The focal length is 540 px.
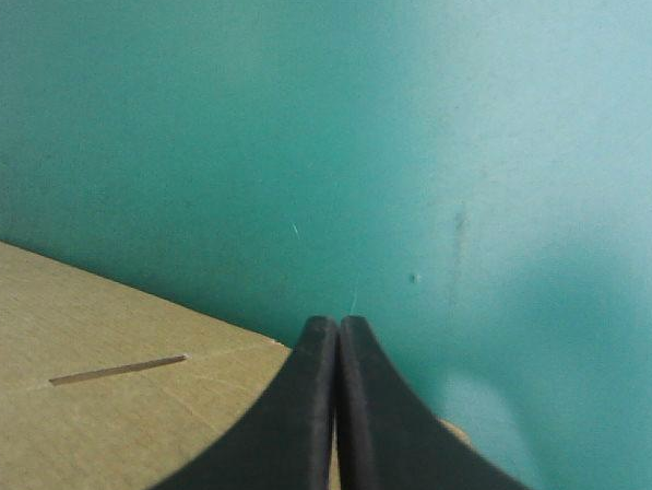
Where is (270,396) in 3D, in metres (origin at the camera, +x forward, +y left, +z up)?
(0.087, 0.009, -0.024)

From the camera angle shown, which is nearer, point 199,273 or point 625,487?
point 625,487

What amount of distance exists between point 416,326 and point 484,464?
0.211m

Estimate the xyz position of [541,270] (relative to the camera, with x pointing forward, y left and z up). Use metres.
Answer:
(0.251, -0.100, -0.012)

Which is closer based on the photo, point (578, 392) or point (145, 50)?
point (578, 392)

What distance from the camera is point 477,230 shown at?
0.264 meters

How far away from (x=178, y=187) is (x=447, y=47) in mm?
186

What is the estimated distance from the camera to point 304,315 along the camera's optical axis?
0.308 metres

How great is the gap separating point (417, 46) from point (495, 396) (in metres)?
0.179

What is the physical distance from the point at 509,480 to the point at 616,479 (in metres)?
0.215

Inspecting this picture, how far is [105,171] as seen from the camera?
1.232 feet

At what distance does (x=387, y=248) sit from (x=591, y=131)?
0.364 ft

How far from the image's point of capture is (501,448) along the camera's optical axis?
0.855 ft

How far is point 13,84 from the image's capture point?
1.364 feet

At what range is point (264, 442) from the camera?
0.073 m

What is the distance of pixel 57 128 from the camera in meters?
0.396

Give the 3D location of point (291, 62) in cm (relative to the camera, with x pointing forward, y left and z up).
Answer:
(31.2, 2.1, 10.7)

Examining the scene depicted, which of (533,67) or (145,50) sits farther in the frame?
(145,50)

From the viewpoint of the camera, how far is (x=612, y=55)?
237 millimetres

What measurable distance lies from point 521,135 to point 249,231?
0.161 metres

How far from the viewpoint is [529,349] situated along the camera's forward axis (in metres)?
0.254
